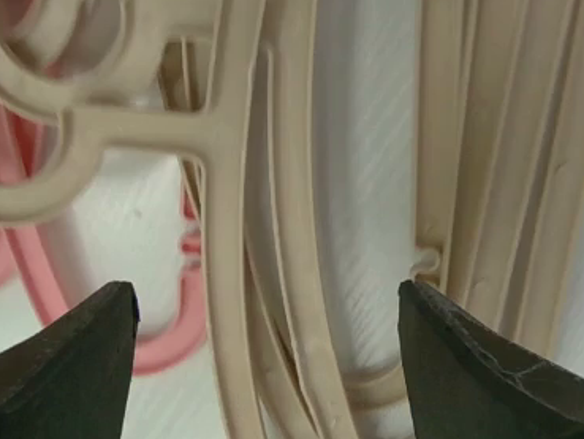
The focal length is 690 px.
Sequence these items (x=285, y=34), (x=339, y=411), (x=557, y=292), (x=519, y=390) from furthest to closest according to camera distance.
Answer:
(x=339, y=411), (x=557, y=292), (x=285, y=34), (x=519, y=390)

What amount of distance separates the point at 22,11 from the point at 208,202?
0.10 metres

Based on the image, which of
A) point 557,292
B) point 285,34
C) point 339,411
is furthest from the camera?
point 339,411

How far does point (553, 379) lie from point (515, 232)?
0.16 meters

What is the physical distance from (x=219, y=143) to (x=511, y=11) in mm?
106

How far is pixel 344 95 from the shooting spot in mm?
260

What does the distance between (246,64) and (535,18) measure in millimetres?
95

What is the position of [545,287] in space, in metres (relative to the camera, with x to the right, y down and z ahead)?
(0.092, 0.025, 0.252)

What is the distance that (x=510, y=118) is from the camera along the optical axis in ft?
0.76

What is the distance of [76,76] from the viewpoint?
24.4cm

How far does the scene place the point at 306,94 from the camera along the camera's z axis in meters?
0.24

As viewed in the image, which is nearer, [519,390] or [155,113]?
[519,390]

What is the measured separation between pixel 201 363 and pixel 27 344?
0.20m

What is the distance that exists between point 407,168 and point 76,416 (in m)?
0.18

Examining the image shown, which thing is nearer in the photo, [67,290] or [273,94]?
[273,94]

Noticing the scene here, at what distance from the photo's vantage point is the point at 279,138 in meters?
0.24

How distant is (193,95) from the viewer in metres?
0.24

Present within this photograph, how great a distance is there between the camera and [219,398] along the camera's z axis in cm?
27.7

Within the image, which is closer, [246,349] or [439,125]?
[439,125]

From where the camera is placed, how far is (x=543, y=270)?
249 mm

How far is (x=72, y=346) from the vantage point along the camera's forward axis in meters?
0.10

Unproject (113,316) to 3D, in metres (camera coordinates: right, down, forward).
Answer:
(-0.034, 0.018, 0.129)

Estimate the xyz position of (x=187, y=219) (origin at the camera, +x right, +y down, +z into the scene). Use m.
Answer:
(-0.043, 0.000, 0.282)
